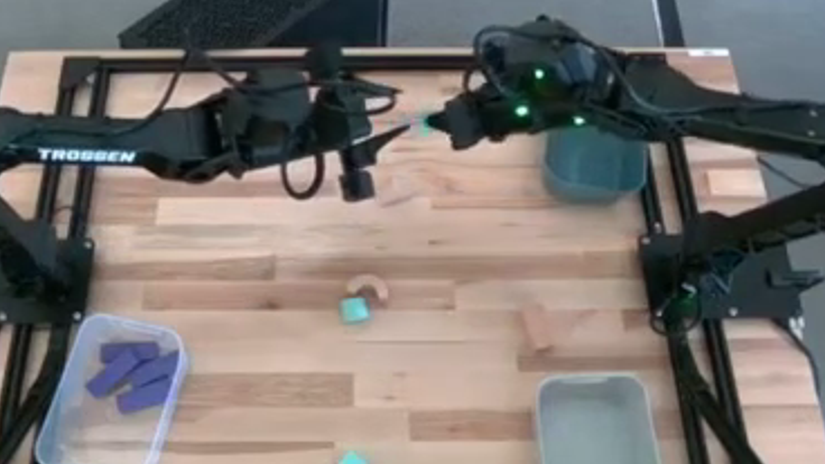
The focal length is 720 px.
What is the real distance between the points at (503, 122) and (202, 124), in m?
0.33
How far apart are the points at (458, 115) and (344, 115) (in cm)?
12.1
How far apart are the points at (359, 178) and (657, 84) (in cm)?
32.2
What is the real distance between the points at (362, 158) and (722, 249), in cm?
46.3
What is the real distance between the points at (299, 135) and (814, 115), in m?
0.50
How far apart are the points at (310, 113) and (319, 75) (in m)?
0.06
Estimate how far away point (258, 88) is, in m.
0.70
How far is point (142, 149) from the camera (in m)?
0.71
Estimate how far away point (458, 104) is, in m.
0.75
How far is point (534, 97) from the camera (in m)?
0.77
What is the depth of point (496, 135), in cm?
81.1
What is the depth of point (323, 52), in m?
0.80
